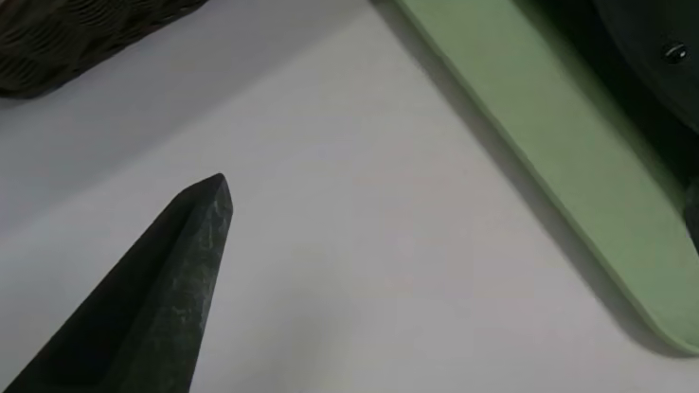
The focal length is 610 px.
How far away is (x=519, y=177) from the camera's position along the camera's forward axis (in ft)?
0.891

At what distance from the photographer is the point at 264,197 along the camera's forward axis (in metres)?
0.274

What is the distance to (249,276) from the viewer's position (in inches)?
10.42

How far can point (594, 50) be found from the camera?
26.9 centimetres

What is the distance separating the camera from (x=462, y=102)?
28.3cm

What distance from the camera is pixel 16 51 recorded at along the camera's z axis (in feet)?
0.793

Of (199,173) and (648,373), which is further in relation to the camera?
(199,173)

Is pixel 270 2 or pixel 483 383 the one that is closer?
pixel 483 383

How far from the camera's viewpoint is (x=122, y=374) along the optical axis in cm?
7.7

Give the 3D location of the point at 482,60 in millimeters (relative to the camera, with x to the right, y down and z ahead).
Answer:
(63, -64, 287)

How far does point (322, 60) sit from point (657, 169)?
164 millimetres

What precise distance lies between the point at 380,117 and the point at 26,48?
14.2 centimetres

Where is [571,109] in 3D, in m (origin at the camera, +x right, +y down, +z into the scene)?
(0.104, -0.041, 0.278)

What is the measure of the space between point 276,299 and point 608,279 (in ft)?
0.474

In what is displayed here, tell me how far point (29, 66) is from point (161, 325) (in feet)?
0.682

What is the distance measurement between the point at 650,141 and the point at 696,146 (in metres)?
0.021

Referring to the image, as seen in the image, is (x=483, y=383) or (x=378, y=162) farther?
(x=378, y=162)

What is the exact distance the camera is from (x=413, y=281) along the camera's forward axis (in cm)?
26.1

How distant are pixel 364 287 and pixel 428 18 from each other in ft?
0.433

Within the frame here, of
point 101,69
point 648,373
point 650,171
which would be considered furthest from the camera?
point 101,69

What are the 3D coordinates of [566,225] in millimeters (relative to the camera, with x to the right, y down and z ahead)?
(97, 13, 264)

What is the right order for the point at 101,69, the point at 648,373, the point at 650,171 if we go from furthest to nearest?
the point at 101,69 → the point at 650,171 → the point at 648,373

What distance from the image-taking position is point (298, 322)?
0.258 metres
